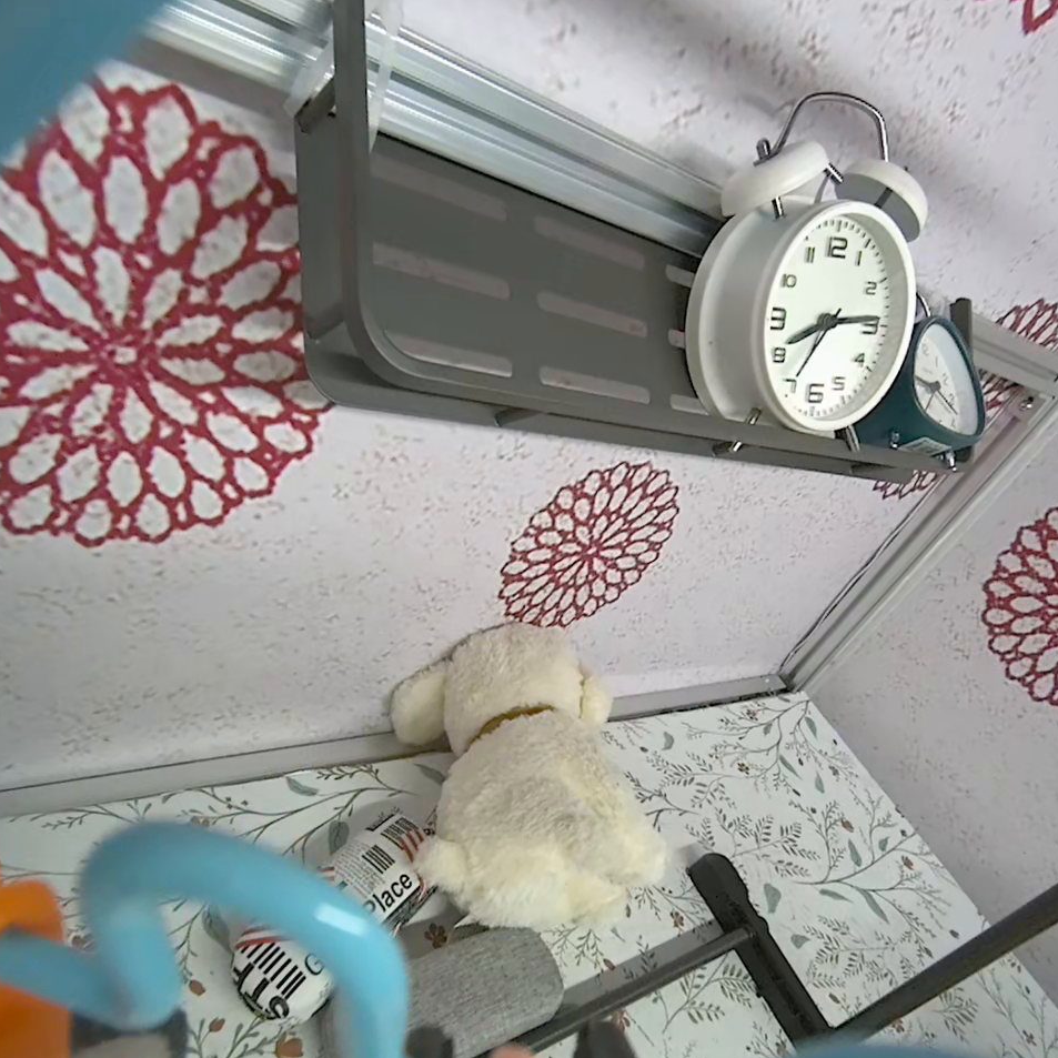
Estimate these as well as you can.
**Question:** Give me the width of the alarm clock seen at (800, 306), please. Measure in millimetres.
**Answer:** 120 millimetres

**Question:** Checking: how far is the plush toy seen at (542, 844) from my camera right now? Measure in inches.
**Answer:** 19.0 inches

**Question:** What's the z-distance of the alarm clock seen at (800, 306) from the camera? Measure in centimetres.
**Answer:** 38.1 centimetres

